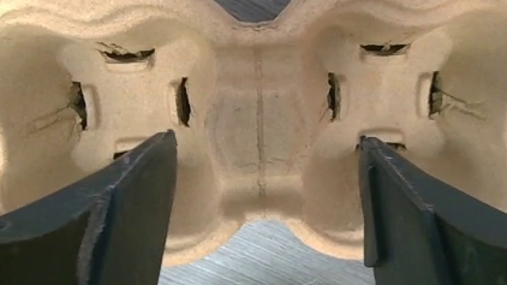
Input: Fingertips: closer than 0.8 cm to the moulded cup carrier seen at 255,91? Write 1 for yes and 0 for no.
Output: 0
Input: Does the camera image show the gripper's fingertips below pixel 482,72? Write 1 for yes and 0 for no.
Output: 1
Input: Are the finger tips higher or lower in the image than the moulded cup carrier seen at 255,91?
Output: lower
